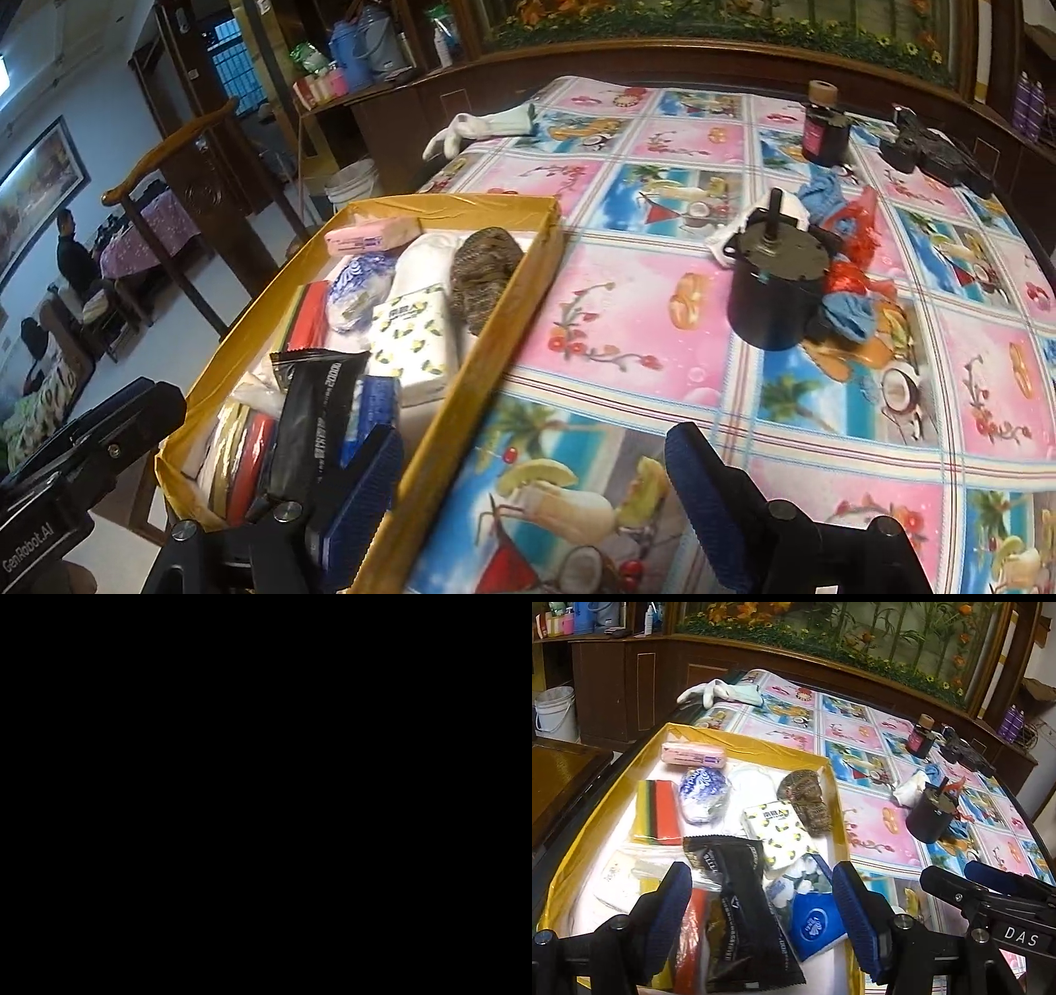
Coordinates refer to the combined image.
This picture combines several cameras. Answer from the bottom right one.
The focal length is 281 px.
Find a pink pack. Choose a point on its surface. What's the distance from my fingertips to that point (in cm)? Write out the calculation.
Where the fingertips would meet: at (761, 867), depth ≈ 13.1 cm
Pink pack: at (694, 755), depth ≈ 31.6 cm
Ahead = object depth − fingertip depth = 31.6 − 13.1 = 18.5 cm
Right of the fingertips ≈ -7.8 cm
Down from the fingertips ≈ -7.9 cm
Distance = √(ahead² + right² + down²) = √(18.5² + (-7.8)² + (-7.9)²) = 21.6 cm
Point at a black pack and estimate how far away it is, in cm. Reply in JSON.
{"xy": [748, 904], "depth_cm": 18.4}
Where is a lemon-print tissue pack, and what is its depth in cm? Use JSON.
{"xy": [775, 832], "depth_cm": 25.8}
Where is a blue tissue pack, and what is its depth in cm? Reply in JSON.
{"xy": [812, 918], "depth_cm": 18.4}
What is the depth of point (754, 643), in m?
1.289
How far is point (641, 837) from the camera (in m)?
0.237
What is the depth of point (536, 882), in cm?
18.2
